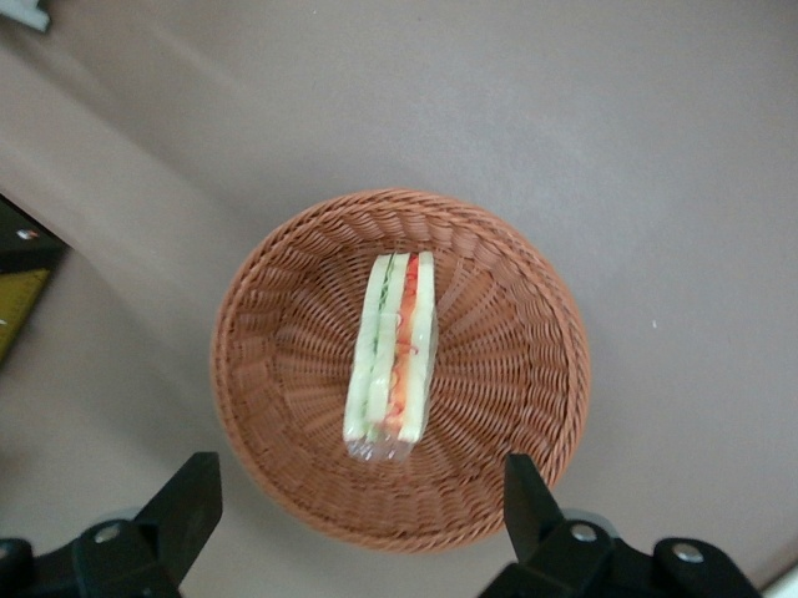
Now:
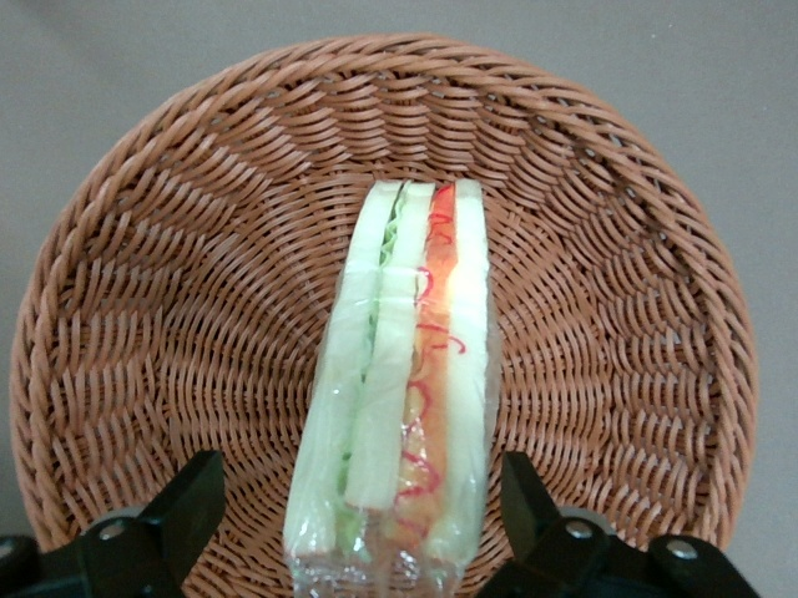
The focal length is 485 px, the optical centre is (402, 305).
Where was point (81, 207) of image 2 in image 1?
[233, 292]
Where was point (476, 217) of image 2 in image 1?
[429, 277]
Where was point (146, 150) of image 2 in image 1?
[261, 262]
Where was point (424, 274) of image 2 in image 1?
[399, 315]
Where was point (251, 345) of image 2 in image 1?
[322, 348]
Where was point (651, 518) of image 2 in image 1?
[547, 424]
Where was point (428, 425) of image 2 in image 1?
[398, 388]
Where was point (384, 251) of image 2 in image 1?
[381, 302]
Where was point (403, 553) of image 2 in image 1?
[389, 439]
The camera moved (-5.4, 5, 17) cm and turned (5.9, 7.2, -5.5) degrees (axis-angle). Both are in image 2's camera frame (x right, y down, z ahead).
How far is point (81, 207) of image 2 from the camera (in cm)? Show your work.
Match in image 1: (233, 292)
Lens distortion: small
Without the rotation = (233, 292) rotated by (-5.9, -7.2, 5.5) degrees = (161, 323)
Parallax in y = 323 - 207 = 116 px
Pixels from centre = 323 - 305 = 18 px
Depth = (focal length × move down - pixels from centre × move ahead) / parallax = (485 × 5 - 18 × 17) / 116 = (2425 - 306) / 116 = 2119 / 116 = 18.3 cm
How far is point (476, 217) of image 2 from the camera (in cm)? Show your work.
Match in image 1: (429, 277)
Lens distortion: small
Without the rotation = (429, 277) rotated by (-5.9, -7.2, 5.5) degrees = (368, 327)
Parallax in y = 327 - 217 = 110 px
Pixels from centre = 327 - 305 = 22 px
Depth = (focal length × move down - pixels from centre × move ahead) / parallax = (485 × 5 - 22 × 17) / 110 = (2425 - 374) / 110 = 2051 / 110 = 18.6 cm
